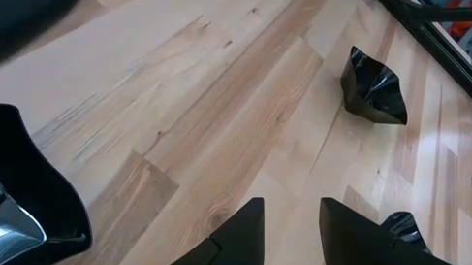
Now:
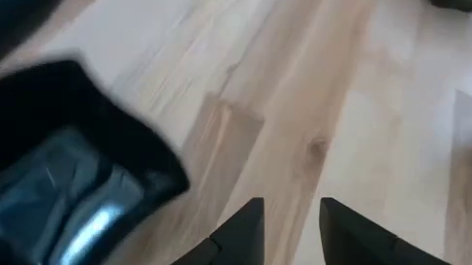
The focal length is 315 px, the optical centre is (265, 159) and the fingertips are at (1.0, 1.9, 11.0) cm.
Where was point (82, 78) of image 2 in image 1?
[16, 122]
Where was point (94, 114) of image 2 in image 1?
[18, 156]
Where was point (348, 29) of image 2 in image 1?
[273, 116]
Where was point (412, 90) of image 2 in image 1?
[312, 180]
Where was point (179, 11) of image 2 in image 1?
[128, 69]
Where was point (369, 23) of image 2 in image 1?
[293, 114]
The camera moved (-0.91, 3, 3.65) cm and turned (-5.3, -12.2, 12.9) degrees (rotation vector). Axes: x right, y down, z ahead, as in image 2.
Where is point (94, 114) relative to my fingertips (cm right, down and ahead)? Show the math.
In image 1: (18, 156)
Lens distortion: small
Corrected for the turn = (18, 156) rotated by (5.3, 12.2, -12.9) degrees = (114, 171)
Disparity in y = 171 − 114 = 57 px
Pixels from centre = 171 − 159 = 12 px
Depth = (focal length × move down − pixels from centre × move ahead) ÷ disparity = (315 × 3 − 12 × 3.65) ÷ 57 = (945 − 43.8) ÷ 57 = 901.2 ÷ 57 = 15.8 cm
Right of the camera = (x − centre x) × depth ÷ focal length = (94 − 265) × 15.8 ÷ 315 = -8.6 cm
Down from the camera = (y − centre y) × depth ÷ focal length = (114 − 159) × 15.8 ÷ 315 = -2.3 cm
Offset = (right, down, depth) − fingertips = (-8.6, -2.3, 15.8) − (1.0, 1.9, 11.0) = (-9.6, -4.2, 4.8) cm
Would the fingertips close on that exact spot? no
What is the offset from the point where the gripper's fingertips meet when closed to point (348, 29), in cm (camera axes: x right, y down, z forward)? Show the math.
In image 1: (273, 116)
Lens distortion: small
Corrected for the turn = (273, 116) rotated by (5.3, 12.2, -12.9) degrees = (328, 76)
Disparity in y = 76 − 29 = 47 px
Pixels from centre = 76 − 159 = -83 px
Depth = (focal length × move down − pixels from centre × move ahead) ÷ disparity = (315 × 3 − (-83) × 3.65) ÷ 47 = (945 − (-302.95)) ÷ 47 = 1247.95 ÷ 47 = 26.6 cm
Right of the camera = (x − centre x) × depth ÷ focal length = (348 − 265) × 26.6 ÷ 315 = 7.0 cm
Down from the camera = (y − centre y) × depth ÷ focal length = (29 − 159) × 26.6 ÷ 315 = -11.0 cm
Offset = (right, down, depth) − fingertips = (7.0, -11.0, 26.6) − (1.0, 1.9, 11.0) = (6.0, -12.9, 15.6) cm
Would the fingertips close on that exact spot? no
